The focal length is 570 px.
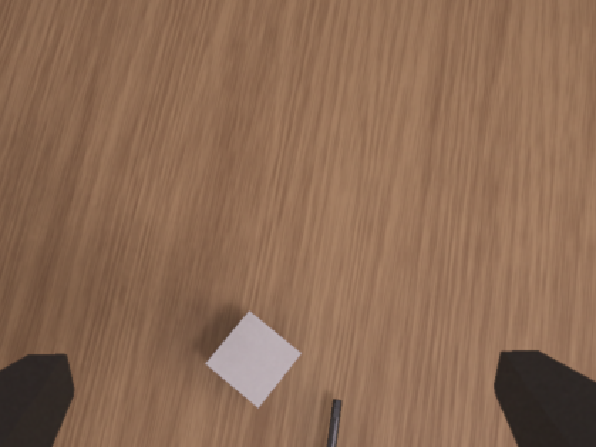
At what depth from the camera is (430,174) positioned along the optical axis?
0.370m

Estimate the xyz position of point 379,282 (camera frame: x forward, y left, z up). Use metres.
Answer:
(0.348, -0.050, -0.037)

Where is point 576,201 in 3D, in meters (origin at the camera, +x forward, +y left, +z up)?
(0.370, -0.180, 0.014)

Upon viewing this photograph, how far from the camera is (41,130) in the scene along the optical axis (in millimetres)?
365

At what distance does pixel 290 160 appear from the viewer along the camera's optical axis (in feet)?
1.207

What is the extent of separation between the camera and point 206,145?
0.368m

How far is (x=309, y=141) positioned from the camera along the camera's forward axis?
1.221 feet

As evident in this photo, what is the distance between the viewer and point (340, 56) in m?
0.390

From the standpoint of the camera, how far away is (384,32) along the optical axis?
0.397m

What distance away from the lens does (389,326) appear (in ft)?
1.119
